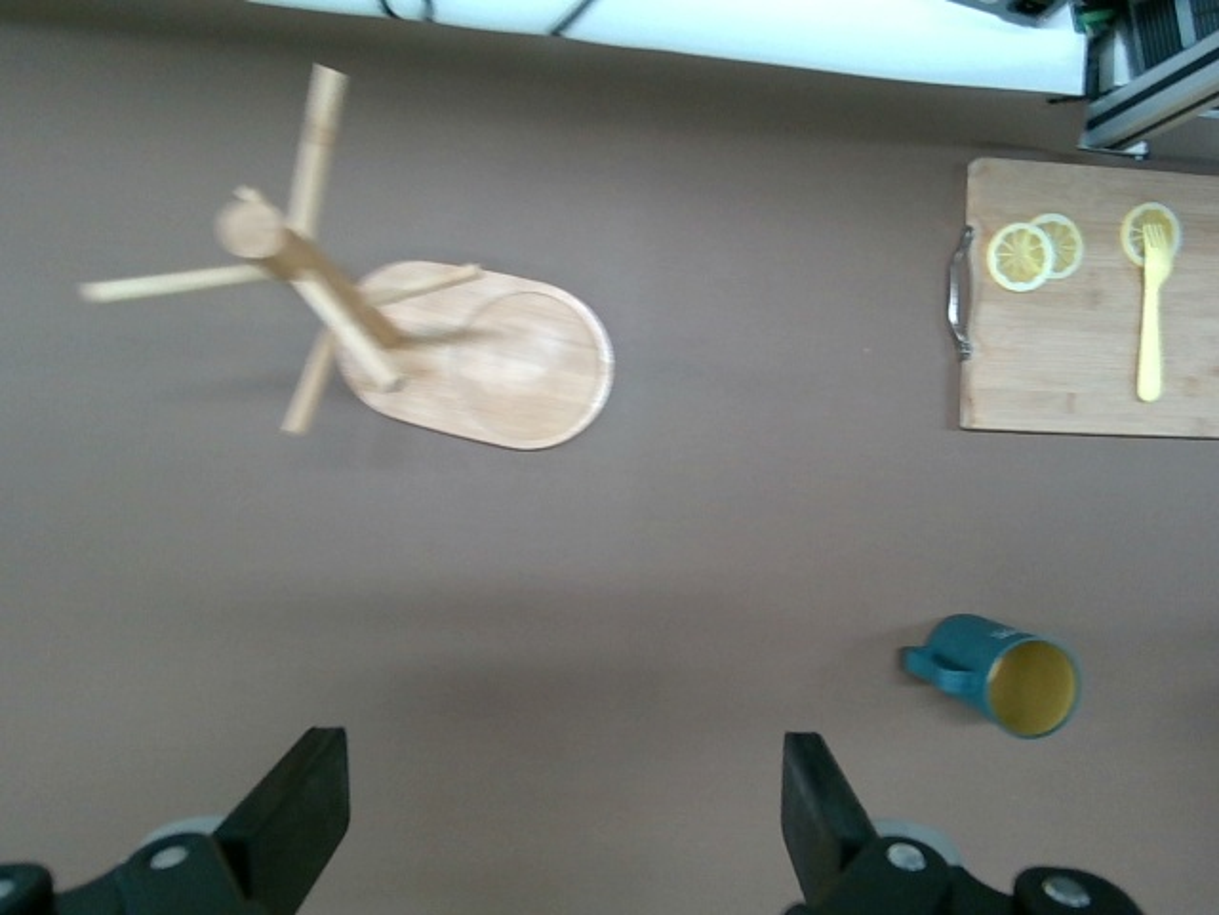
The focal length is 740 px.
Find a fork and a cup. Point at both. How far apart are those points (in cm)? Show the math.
Fork: at (1157, 256), depth ≈ 65.0 cm
Cup: at (1004, 671), depth ≈ 62.7 cm
Difference in the image plane ≈ 39.2 cm
Depth difference = 65.0 − 62.7 = 2.3 cm
Total distance = √(difference in the image plane² + depth difference²) = √(39.2² + 2.3²) = 39.3 cm
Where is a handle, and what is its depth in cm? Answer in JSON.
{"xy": [966, 237], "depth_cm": 64.4}
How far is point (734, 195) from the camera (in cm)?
62.5
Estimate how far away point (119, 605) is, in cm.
57.2
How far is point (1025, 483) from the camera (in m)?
0.667
